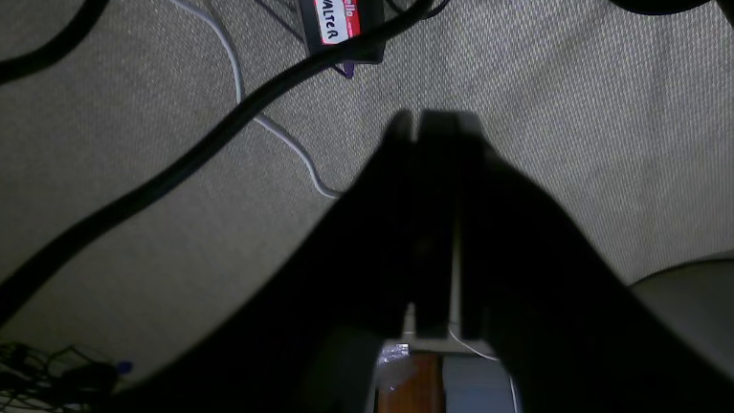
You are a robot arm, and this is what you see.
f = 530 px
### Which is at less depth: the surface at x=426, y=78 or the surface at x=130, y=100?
The surface at x=426, y=78

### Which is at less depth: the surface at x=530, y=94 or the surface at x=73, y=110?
The surface at x=530, y=94

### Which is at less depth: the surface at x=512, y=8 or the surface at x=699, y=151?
The surface at x=512, y=8

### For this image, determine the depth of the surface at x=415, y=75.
0.712 m

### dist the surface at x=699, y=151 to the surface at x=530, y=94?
0.279 m

